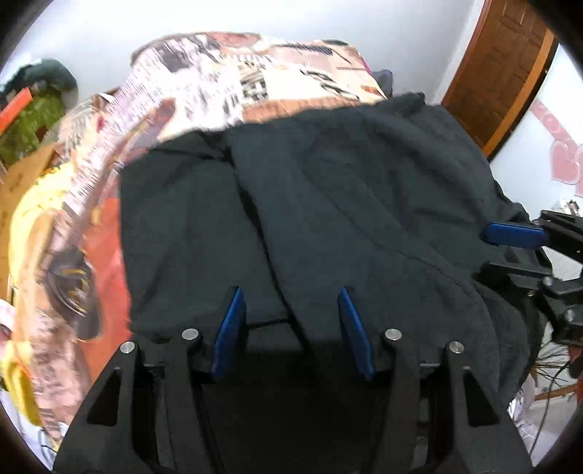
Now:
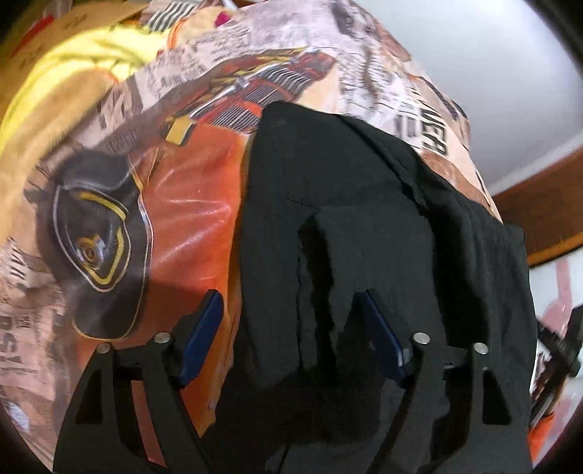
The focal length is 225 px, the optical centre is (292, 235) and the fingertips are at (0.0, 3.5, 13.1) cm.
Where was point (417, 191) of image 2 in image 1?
[214, 150]
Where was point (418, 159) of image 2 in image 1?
[201, 133]
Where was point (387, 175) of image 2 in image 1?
[181, 160]
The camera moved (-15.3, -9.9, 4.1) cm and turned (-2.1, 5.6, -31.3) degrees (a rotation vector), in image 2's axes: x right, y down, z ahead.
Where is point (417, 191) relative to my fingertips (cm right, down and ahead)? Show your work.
Match in image 1: (214, 150)
Lens distortion: too large to triangulate
Estimated depth ≈ 16.2 cm
Right of the camera ≈ 10.4 cm
Down from the camera ≈ -3.6 cm
From the fingertips = (right, down, depth) - fingertips = (10.4, -3.6, 16.2) - (0.0, 3.5, 13.1) = (10.4, -7.1, 3.1) cm
Between the fingers? no
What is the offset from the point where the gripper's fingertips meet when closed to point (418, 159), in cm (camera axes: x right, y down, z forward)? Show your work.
Match in image 1: (201, 133)
Lens distortion: too large to triangulate
Estimated depth ≈ 16.5 cm
Right of the camera ≈ 11.0 cm
Down from the camera ≈ -6.6 cm
From the fingertips = (right, down, depth) - fingertips = (11.0, -6.6, 16.5) - (0.0, 3.5, 13.1) = (11.0, -10.1, 3.4) cm
Between the fingers? no
